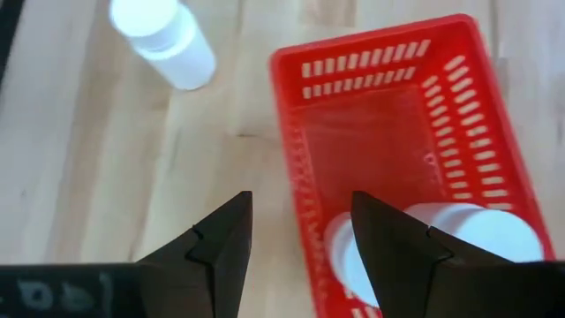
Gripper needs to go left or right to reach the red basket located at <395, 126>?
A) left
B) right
B)

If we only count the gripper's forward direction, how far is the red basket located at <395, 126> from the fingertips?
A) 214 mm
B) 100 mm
B)

